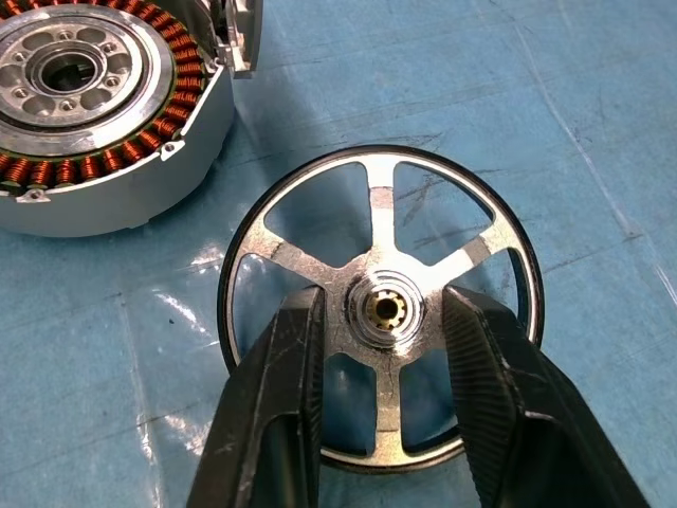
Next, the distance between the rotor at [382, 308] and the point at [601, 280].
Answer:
Close to 9.8 cm.
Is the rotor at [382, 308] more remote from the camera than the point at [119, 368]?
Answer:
No
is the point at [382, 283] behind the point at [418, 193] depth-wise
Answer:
No
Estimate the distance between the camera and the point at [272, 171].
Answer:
Roughly 14.7 cm from the viewpoint.
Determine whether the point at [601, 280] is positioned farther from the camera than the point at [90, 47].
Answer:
Yes
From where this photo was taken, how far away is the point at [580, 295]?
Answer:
The point at [580, 295] sits about 14.4 cm away.
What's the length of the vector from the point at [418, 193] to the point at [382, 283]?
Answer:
About 6.4 cm apart.
